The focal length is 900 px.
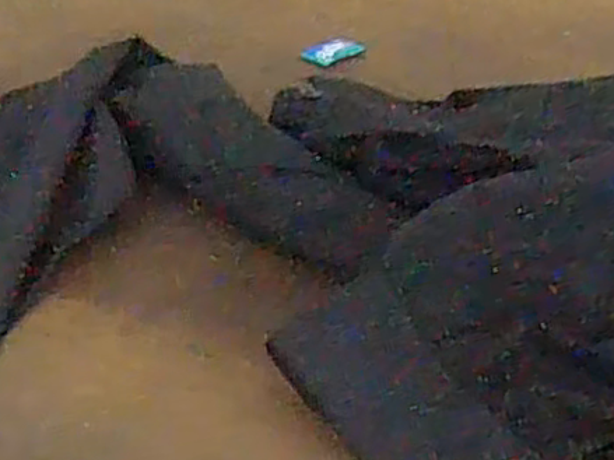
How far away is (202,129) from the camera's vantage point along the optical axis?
42.7cm

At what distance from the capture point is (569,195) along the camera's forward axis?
40.3 cm

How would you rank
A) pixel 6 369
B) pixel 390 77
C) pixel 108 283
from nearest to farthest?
pixel 6 369 → pixel 108 283 → pixel 390 77

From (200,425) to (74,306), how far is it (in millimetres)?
74

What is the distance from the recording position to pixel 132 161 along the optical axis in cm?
41.1

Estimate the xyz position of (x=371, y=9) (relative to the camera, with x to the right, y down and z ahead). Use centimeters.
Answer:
(4.7, -16.4, 68.2)

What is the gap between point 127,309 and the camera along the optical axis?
365mm

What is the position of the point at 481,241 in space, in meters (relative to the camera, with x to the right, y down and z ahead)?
(0.075, 0.005, 0.394)

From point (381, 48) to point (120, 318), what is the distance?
331mm

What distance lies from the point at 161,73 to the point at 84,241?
0.347 ft

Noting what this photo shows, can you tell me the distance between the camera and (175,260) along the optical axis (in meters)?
0.386

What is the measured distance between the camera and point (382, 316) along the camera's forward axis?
370 millimetres

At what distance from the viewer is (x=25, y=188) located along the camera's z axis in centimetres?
39.6

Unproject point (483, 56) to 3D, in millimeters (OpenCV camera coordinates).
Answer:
(120, -118, 629)

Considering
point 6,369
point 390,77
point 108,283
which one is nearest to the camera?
point 6,369

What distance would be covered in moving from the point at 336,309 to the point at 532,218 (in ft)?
0.318

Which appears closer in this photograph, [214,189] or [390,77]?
[214,189]

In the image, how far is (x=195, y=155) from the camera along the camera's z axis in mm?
419

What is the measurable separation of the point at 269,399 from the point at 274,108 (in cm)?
16.0

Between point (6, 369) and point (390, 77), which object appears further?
point (390, 77)

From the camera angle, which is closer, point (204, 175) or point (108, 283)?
point (108, 283)

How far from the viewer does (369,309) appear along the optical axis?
371 mm

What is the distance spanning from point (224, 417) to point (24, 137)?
170 millimetres
